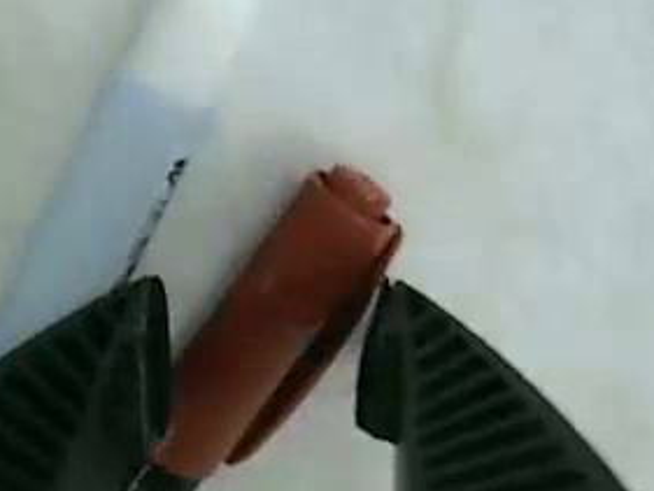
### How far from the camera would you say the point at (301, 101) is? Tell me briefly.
The camera sees the point at (301, 101) at a depth of 12.5 centimeters.

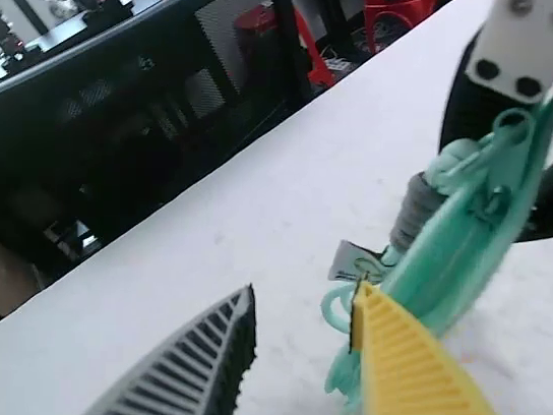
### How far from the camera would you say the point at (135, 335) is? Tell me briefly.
The camera sees the point at (135, 335) at a depth of 41.5 centimeters.

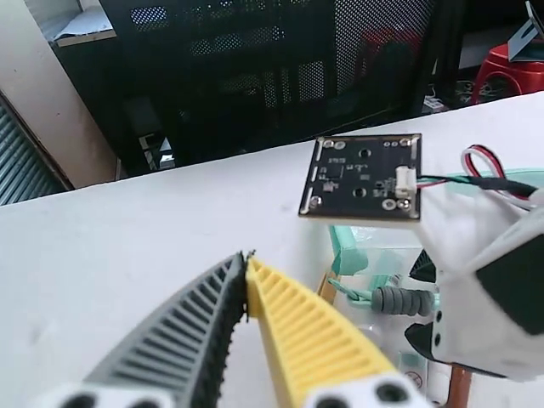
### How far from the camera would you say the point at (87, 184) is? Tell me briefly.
The camera sees the point at (87, 184) at a depth of 102.3 centimeters.

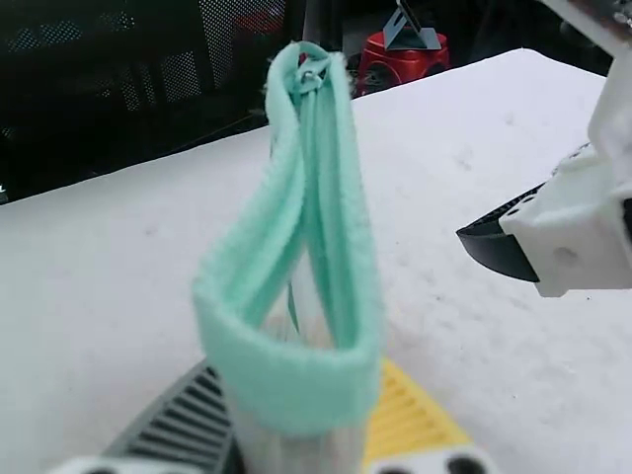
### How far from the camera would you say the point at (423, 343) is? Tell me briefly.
The camera sees the point at (423, 343) at a depth of 30.0 centimeters.

